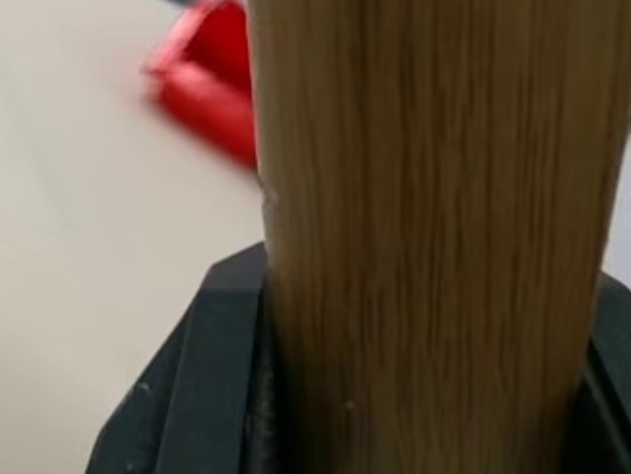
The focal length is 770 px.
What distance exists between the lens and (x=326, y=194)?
0.200ft

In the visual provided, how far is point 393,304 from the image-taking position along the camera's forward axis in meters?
0.063

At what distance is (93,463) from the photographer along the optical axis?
2.49 inches

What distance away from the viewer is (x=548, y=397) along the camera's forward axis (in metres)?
0.069

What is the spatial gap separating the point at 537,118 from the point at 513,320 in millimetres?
17

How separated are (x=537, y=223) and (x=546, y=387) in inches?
0.67

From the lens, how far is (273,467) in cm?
7.2

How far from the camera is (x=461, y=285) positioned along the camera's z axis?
6.2cm

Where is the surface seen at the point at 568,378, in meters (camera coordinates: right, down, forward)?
(0.022, 0.013, 0.069)

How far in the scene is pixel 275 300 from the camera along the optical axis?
0.235ft

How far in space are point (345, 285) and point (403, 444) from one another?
0.057 ft

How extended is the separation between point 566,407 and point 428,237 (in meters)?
0.023

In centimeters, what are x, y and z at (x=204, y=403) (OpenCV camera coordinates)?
(-0.9, 1.4, 6.5)

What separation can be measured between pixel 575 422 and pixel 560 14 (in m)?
0.037

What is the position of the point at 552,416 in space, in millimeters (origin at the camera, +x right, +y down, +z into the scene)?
(22, 16, 70)

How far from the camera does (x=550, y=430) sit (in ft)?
0.234

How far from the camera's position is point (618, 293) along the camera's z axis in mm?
78

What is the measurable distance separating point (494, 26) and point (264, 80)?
0.019 m
